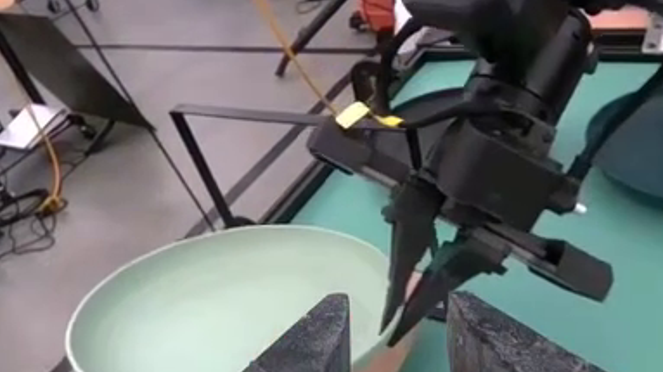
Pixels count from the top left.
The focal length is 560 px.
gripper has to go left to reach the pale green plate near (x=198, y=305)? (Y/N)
Y
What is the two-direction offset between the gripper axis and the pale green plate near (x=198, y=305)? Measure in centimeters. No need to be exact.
12 centimeters to the left and 12 centimeters down
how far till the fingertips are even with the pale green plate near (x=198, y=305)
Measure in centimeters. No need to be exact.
~24 centimeters
